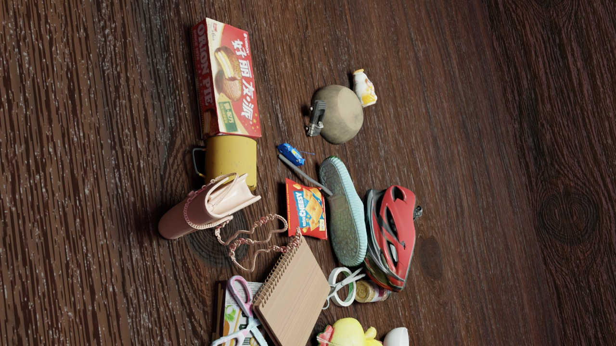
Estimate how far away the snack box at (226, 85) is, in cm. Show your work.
Opposite edges: (216, 21), (230, 135)
Physical size across the line of sight: about 23.4 cm
Size in the image = sqrt((230 - 216)^2 + (135 - 21)^2) = 115 px
Focal length: about 440 px
Depth = focal length * physical size / size in the image = 440 * 23.4 / 115 = 89.5 cm
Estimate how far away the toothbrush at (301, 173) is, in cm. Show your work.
Opposite edges: (277, 155), (332, 196)
Physical size across the line of sight: about 16.1 cm
Size in the image = sqrt((332 - 277)^2 + (196 - 155)^2) = 69 px
Depth = focal length * physical size / size in the image = 440 * 16.1 / 69 = 102.7 cm
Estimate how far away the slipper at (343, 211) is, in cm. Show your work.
Opposite edges: (335, 156), (355, 266)
Physical size across the line of sight: about 27.6 cm
Size in the image = sqrt((355 - 335)^2 + (266 - 156)^2) = 112 px
Depth = focal length * physical size / size in the image = 440 * 27.6 / 112 = 108.4 cm
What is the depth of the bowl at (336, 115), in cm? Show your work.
Opposite edges: (337, 84), (337, 144)
Physical size across the line of sight: about 16.0 cm
Size in the image = 144 - 84 = 60 px
Depth = focal length * physical size / size in the image = 440 * 16.0 / 60 = 117.3 cm
